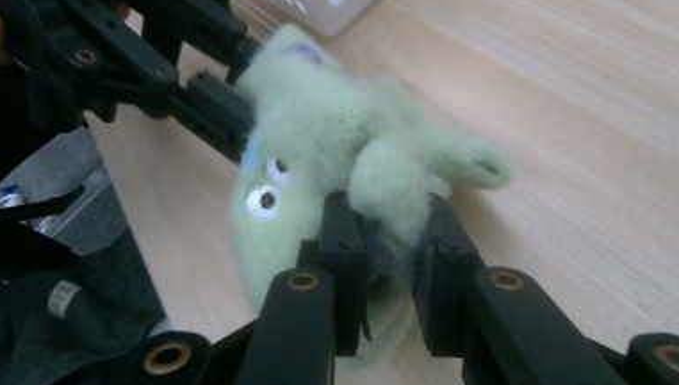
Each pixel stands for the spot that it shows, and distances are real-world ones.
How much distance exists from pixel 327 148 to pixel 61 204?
58.66 inches

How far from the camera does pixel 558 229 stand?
0.455ft

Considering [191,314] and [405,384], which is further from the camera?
[191,314]

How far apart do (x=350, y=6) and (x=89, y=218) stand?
4.301 ft

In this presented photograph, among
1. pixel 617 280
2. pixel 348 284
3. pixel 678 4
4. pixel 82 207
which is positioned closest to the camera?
pixel 348 284

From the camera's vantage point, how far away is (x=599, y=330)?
0.399ft

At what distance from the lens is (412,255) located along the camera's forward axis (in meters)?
0.084

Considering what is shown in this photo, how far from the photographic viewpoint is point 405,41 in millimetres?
205

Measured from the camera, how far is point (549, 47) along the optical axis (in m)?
0.171

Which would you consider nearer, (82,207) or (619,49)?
(619,49)

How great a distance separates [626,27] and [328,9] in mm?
135

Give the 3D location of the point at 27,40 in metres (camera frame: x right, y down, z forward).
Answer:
(-0.100, -0.049, 0.125)

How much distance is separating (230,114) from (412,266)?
0.082 m

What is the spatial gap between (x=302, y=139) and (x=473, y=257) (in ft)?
0.149

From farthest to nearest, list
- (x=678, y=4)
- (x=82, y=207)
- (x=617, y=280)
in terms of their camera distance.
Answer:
1. (x=82, y=207)
2. (x=678, y=4)
3. (x=617, y=280)

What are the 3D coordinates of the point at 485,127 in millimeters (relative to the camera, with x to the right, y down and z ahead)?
(63, -28, 166)

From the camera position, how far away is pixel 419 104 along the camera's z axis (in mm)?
184

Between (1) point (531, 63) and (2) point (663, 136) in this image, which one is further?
(1) point (531, 63)

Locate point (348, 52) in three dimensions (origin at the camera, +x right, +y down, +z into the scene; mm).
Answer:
(5, -79, 217)

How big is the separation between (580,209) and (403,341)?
8.0 centimetres

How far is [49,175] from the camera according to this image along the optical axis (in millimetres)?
1420

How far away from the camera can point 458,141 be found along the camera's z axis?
0.337 ft

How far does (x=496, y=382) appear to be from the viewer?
0.063 meters
